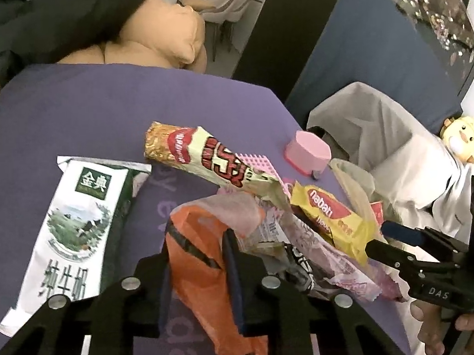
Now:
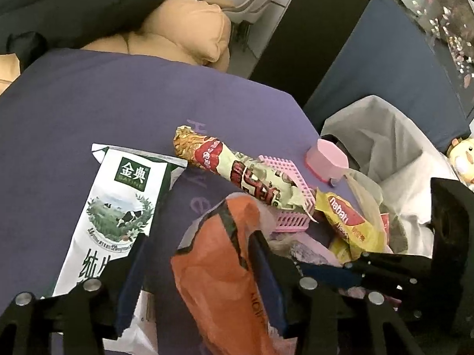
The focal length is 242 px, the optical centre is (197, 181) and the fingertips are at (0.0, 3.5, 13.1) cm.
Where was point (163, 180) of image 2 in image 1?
[124, 187]
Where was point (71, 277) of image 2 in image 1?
[33, 287]
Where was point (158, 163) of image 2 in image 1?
[120, 170]
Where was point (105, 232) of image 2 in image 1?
[65, 242]
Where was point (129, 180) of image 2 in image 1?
[90, 189]
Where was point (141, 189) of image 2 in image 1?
[102, 197]
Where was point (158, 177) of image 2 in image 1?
[119, 184]
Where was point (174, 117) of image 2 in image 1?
[146, 120]
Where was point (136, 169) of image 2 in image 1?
[97, 178]
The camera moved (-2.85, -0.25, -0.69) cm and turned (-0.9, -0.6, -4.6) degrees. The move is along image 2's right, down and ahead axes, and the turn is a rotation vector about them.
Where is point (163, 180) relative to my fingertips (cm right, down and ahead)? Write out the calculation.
Same point in image 1: (124, 187)
Lens distortion: too large to triangulate
Estimated depth ≈ 19.5 cm
Right of the camera = (x - centre x) × depth / focal length = (163 - 197) × 19.5 / 242 = -2.7 cm
Down from the camera = (y - centre y) × depth / focal length = (180 - 181) × 19.5 / 242 = -0.1 cm
Offset = (right, down, depth) - fingertips = (-2.7, -0.1, 19.5) - (0.0, 3.5, 13.1) = (-2.7, -3.6, 6.4) cm
Would closing now pinch that exact spot? no
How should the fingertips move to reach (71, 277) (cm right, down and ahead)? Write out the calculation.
Same point in image 1: (33, 287)
Lens distortion: too large to triangulate
Estimated depth ≈ 12.1 cm
Right of the camera ≈ -7.5 cm
Down from the camera ≈ 5.7 cm
Offset = (right, down, depth) - fingertips = (-7.5, 5.7, 12.1) - (0.0, 3.5, 13.1) = (-7.5, 2.2, -1.0) cm
Would closing now pinch that exact spot? no
